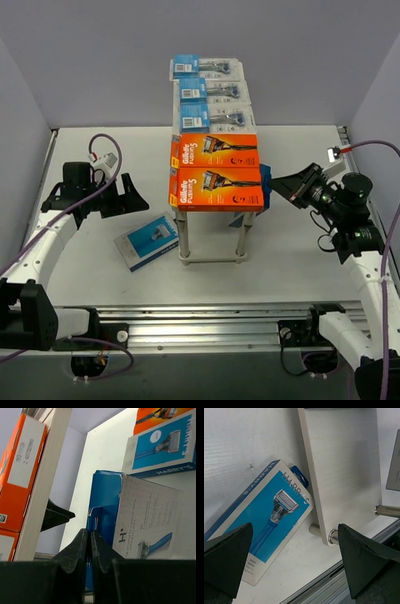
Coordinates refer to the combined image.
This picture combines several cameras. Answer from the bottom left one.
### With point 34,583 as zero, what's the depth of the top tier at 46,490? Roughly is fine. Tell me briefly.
13 centimeters farther.

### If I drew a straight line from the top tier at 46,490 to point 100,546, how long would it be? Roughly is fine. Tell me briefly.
approx 9 centimeters

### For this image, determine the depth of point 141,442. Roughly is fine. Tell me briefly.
42 centimeters from the camera.

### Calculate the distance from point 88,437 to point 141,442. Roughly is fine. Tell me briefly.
Estimated: 57 centimeters.

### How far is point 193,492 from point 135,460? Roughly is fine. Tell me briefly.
Somewhere around 15 centimeters.

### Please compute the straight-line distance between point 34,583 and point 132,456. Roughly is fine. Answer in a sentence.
That's roughly 43 centimeters.

